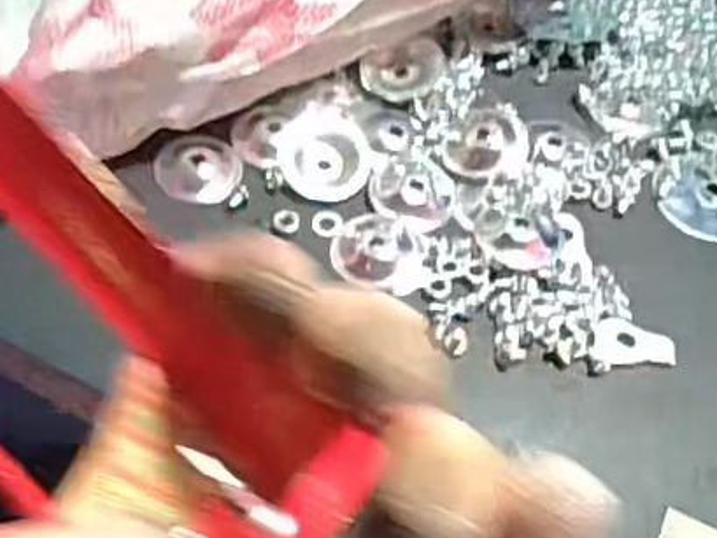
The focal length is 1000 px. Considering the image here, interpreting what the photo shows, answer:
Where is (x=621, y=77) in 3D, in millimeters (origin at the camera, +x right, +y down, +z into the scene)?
(113, -82, 444)

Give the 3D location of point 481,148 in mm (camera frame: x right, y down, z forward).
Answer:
(49, -48, 408)

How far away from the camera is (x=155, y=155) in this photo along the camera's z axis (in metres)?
0.39

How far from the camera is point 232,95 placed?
405 millimetres

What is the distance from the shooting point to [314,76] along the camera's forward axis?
0.42 m

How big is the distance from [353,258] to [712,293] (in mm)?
135

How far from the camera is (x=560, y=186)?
40.1 centimetres

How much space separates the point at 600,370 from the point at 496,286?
4.7cm

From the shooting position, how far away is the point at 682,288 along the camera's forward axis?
381 mm

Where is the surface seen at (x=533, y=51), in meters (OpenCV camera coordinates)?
(0.076, -0.095, 0.450)

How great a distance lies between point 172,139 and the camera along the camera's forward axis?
0.40 metres

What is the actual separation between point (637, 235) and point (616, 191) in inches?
0.85

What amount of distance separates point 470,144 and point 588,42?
0.284 ft

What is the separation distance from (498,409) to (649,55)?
197mm

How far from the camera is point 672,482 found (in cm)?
32.9

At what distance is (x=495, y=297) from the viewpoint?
1.197 feet

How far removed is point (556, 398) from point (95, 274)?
0.20 m

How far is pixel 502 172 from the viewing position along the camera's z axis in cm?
40.2
